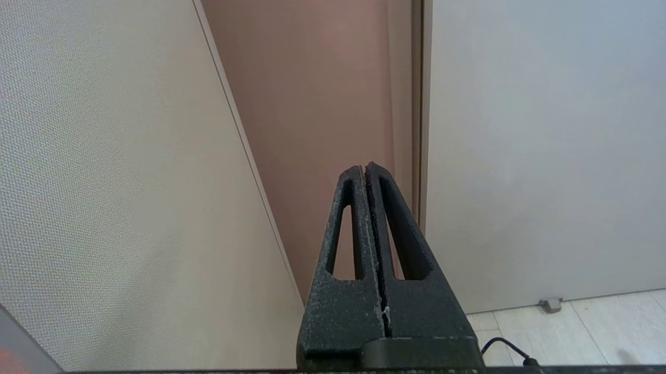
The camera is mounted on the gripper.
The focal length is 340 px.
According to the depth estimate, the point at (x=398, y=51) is 53.8 centimeters from the camera.
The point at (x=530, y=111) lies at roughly 50.9 centimeters from the camera.
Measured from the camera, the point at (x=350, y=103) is 60.4 centimeters away.
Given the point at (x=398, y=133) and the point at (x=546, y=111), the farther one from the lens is the point at (x=398, y=133).
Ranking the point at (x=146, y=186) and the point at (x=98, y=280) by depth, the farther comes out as the point at (x=146, y=186).
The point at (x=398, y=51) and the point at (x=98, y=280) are 49.9 centimeters apart.
